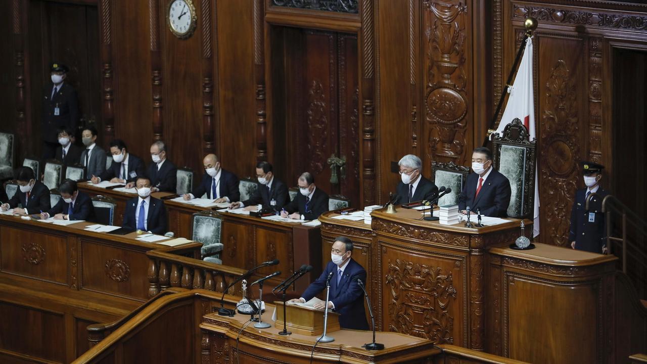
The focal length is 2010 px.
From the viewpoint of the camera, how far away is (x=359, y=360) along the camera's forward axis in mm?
12870

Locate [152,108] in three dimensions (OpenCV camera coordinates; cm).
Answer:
(-234, -101, 2756)

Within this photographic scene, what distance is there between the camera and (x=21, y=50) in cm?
2991

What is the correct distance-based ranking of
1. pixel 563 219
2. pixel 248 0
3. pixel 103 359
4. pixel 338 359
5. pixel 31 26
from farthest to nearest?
pixel 31 26
pixel 248 0
pixel 563 219
pixel 103 359
pixel 338 359

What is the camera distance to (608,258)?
47.2ft

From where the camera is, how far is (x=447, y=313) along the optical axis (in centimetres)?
1505

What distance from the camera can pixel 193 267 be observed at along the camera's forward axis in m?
17.6

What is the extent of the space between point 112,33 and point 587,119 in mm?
11086

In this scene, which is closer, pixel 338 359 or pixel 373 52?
pixel 338 359

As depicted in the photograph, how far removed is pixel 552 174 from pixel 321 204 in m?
2.92

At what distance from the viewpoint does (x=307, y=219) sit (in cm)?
2111

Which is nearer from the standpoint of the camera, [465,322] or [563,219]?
[465,322]

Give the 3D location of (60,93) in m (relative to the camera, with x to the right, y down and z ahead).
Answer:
(-3.81, -1.29, 29.17)

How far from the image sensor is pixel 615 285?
14.6 meters

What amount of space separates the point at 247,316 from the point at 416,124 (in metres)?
7.48

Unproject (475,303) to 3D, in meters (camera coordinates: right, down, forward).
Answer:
(1.12, 0.90, 14.82)

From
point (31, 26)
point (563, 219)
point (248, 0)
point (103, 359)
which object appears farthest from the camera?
point (31, 26)

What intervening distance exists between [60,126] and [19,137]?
1552mm

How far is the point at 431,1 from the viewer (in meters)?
21.0

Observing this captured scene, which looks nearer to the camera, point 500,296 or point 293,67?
point 500,296

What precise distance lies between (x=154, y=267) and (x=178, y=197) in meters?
5.93

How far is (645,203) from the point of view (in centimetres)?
1874

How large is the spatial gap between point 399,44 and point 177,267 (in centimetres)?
500
